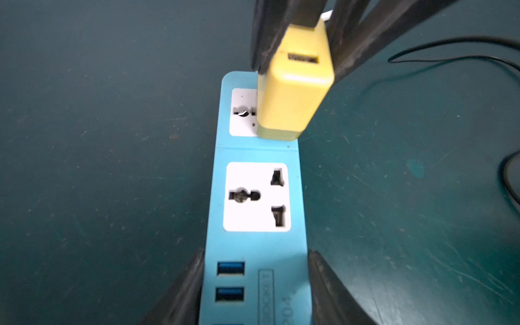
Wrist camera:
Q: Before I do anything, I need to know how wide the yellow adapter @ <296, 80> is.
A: Best guess: 2.5 centimeters.
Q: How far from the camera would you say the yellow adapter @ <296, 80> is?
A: Estimated at 6.7 centimeters.
